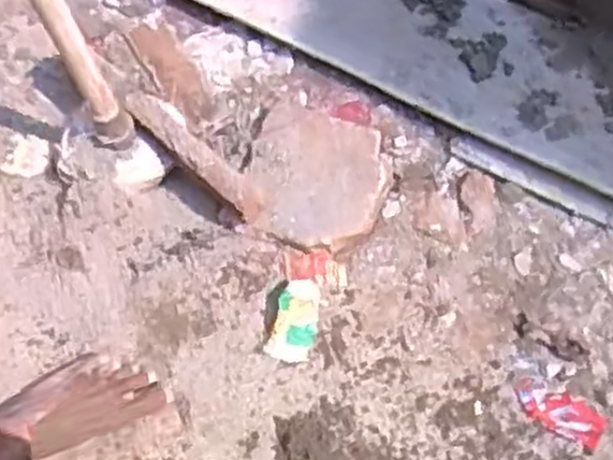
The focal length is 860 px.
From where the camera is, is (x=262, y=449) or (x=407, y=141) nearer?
(x=262, y=449)

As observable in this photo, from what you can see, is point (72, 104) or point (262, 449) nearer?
point (262, 449)

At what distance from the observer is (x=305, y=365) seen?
1.102m

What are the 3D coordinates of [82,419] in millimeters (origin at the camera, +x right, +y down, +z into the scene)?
(-265, 223, 1036)

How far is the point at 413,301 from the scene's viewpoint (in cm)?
114.9

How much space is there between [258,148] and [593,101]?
46.6 cm

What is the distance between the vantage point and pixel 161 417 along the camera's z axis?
3.496 ft

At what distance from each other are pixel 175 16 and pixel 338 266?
1.527ft

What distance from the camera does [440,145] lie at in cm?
121.0

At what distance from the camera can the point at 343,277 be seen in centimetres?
114.8

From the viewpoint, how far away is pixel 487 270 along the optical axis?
117.0 cm

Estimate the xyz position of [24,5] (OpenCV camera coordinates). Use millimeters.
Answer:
(-434, -343, 1304)

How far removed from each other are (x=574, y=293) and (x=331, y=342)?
1.087 ft

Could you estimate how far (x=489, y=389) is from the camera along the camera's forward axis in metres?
1.112

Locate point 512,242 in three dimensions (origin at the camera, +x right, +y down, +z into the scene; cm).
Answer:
(28.1, 1.6, 117.9)

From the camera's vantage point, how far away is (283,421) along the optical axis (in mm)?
1073

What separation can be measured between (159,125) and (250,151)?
0.437 feet

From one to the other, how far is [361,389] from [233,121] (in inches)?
16.12

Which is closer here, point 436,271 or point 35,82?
point 436,271

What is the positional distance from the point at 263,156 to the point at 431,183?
0.236 meters

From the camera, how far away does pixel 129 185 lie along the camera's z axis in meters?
1.148
